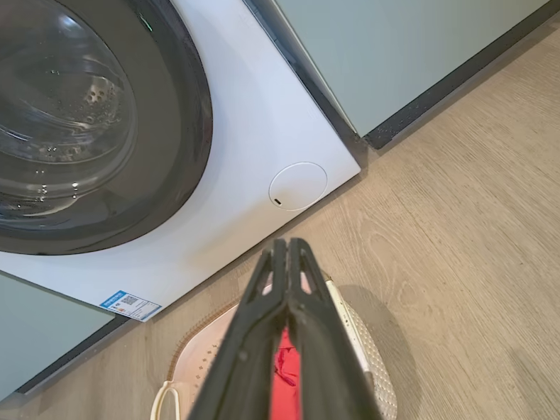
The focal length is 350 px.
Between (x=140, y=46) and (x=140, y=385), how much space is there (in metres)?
0.691

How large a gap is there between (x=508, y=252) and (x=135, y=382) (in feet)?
2.524

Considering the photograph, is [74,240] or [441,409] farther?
[74,240]

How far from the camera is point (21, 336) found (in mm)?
774

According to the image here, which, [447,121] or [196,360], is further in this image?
[447,121]

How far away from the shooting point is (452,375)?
44.7 centimetres

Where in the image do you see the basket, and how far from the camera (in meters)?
(199,355), 0.549 meters

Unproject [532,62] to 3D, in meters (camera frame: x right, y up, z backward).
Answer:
(0.455, 0.265, -0.604)

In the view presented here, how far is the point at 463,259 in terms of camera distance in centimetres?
50.8

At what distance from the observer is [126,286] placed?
723mm

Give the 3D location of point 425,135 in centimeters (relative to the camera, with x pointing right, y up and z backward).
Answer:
(27.7, 14.4, -66.3)

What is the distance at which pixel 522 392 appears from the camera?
0.398 m

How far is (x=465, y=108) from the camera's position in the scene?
0.641 metres

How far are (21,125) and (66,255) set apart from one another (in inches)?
9.73

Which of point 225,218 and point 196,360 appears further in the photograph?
point 225,218

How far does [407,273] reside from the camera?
0.548 meters

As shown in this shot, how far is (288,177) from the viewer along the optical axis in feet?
2.064

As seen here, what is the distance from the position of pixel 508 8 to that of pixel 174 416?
2.634ft
